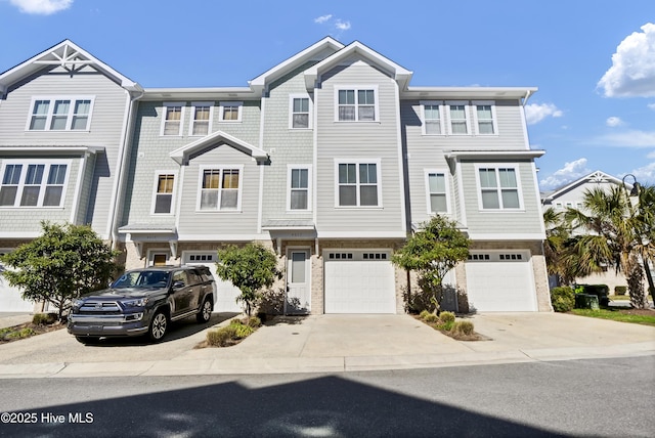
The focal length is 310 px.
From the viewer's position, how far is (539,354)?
6863mm

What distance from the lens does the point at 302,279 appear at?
1329cm

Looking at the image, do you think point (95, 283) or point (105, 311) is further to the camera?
point (95, 283)

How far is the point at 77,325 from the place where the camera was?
7.59 meters

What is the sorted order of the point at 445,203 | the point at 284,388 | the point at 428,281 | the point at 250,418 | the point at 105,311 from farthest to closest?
the point at 445,203 → the point at 428,281 → the point at 105,311 → the point at 284,388 → the point at 250,418

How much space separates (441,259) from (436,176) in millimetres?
5184

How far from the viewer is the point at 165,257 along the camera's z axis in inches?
542

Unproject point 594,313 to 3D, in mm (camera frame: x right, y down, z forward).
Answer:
(10585, 3759, 12211)

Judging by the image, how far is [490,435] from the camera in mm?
3561

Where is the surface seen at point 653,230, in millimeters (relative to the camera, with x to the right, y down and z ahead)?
(12992, 469, 12258)

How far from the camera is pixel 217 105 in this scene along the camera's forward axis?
1568 centimetres

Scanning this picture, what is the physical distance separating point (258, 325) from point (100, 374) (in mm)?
5023

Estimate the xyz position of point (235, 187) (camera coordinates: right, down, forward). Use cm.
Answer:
(-416, -142, 1395)

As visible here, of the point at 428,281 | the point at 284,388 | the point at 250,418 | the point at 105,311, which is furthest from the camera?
the point at 428,281

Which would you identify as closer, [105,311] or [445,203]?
[105,311]

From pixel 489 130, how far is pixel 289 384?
15.1 meters

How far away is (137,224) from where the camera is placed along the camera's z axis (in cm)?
1380

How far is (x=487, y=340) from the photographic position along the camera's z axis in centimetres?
813

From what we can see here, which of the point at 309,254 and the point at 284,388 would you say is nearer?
the point at 284,388

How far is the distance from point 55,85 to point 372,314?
18.9 meters

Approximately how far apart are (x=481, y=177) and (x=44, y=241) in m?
17.3

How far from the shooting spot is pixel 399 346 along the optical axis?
7633mm

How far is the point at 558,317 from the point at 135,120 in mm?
20605
